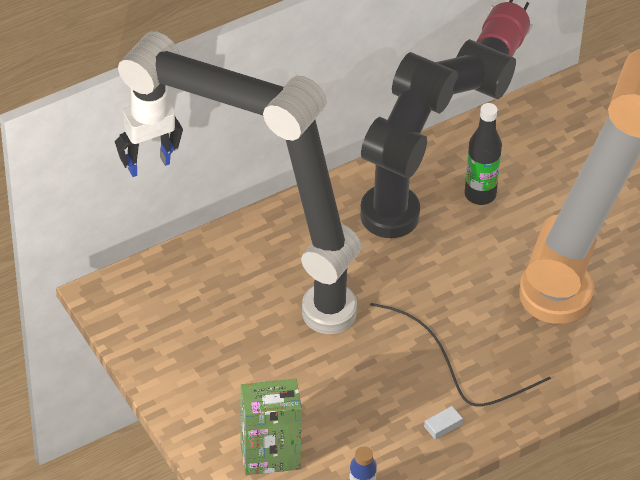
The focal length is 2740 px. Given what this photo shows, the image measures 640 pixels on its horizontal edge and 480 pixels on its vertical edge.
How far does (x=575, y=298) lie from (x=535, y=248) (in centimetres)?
13.3

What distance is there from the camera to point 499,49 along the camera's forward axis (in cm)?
503.5

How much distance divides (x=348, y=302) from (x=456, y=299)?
20.3 cm

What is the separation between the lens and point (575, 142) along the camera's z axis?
5186 mm

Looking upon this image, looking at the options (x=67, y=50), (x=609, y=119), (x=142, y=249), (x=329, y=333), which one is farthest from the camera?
(x=67, y=50)

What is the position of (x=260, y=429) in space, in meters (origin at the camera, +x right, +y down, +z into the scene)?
(-0.100, 0.317, 4.586)

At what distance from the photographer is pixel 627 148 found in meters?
4.542

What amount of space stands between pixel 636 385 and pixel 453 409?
1.097 feet

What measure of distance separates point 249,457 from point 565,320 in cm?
65.3

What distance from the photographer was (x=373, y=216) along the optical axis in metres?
5.014

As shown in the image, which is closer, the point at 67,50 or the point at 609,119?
the point at 609,119

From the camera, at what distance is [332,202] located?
184.26 inches

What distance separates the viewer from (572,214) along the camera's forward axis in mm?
4715

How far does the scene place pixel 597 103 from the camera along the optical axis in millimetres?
5251

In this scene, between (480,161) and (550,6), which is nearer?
(480,161)

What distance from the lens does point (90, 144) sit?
4936 mm

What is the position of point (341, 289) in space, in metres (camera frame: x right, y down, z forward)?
(0.038, 0.087, 4.825)
